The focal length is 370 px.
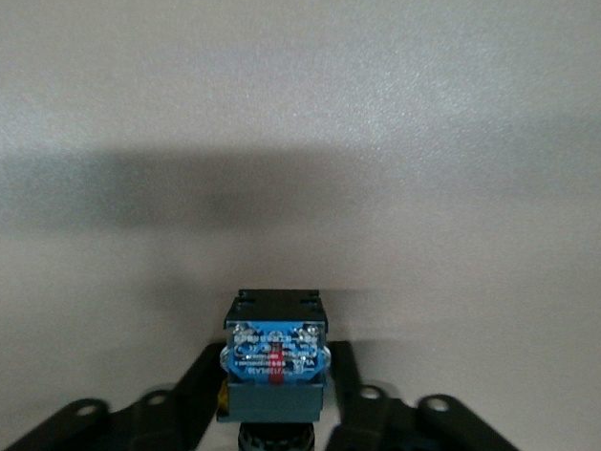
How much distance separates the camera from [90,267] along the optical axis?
13.7 cm

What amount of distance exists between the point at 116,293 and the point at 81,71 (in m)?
0.079

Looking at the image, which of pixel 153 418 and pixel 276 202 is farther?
pixel 276 202

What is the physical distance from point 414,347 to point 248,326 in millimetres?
69

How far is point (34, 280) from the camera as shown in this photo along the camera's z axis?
13.8 centimetres

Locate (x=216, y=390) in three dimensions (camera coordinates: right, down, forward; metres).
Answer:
(-0.034, 0.066, 0.147)

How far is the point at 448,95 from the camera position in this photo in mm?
125

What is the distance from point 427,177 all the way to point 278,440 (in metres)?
0.105

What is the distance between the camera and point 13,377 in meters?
0.146

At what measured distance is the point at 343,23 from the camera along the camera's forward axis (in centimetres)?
12.0

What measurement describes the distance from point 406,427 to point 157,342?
9.5 centimetres

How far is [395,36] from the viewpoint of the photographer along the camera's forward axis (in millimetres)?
121

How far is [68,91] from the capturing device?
0.406 feet

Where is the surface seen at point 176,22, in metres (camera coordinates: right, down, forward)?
(-0.041, -0.066, 0.120)

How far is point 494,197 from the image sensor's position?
13.3 cm

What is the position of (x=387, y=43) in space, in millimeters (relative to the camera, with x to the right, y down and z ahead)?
(29, -60, 122)

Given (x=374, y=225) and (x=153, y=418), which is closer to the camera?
(x=153, y=418)

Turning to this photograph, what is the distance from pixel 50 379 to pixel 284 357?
0.329 feet

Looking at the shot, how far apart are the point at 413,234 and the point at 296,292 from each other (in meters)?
0.048

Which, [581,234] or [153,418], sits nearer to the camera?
[153,418]

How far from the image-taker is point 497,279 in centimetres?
13.9
